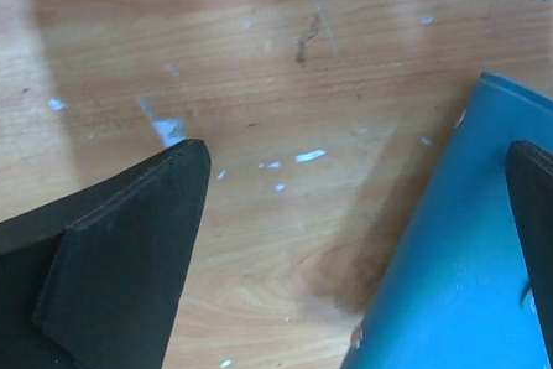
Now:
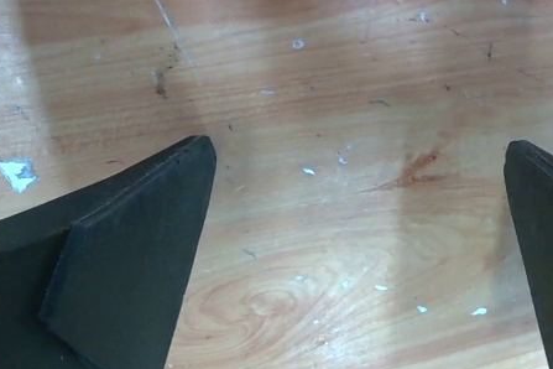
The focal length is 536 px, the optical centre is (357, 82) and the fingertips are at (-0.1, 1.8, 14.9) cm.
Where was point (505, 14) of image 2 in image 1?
out of view
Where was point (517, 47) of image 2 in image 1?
out of view
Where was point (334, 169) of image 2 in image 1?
[449, 140]
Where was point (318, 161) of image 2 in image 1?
[435, 132]
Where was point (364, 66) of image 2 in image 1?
[485, 42]
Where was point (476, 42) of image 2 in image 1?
out of view
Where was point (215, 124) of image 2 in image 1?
[347, 93]
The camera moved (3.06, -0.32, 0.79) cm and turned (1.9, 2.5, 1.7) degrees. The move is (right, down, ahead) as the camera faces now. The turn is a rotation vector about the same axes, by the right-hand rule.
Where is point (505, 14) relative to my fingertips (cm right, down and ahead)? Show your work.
Same point in image 1: out of view, so can't triangulate
Estimated depth: about 17.5 cm
Right of the camera = (x - centre x) * depth / focal length = (505 - 357) * 17.5 / 536 = 4.8 cm
Down from the camera = (y - centre y) * depth / focal length = (14 - 82) * 17.5 / 536 = -2.2 cm
Offset = (right, down, depth) - fingertips = (4.8, -2.2, 17.5) - (-0.1, 1.8, 14.9) = (4.9, -4.0, 2.6) cm
If I closed now, would that point be between the fingertips? no
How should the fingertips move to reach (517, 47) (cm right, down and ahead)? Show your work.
Same point in image 1: out of view, so can't triangulate
Estimated depth: about 18.0 cm
Right of the camera = (x - centre x) * depth / focal length = (517 - 357) * 18.0 / 536 = 5.4 cm
Down from the camera = (y - centre y) * depth / focal length = (47 - 82) * 18.0 / 536 = -1.2 cm
Offset = (right, down, depth) - fingertips = (5.4, -1.2, 18.0) - (-0.1, 1.8, 14.9) = (5.5, -3.0, 3.1) cm
If I closed now, would that point be between the fingertips? no
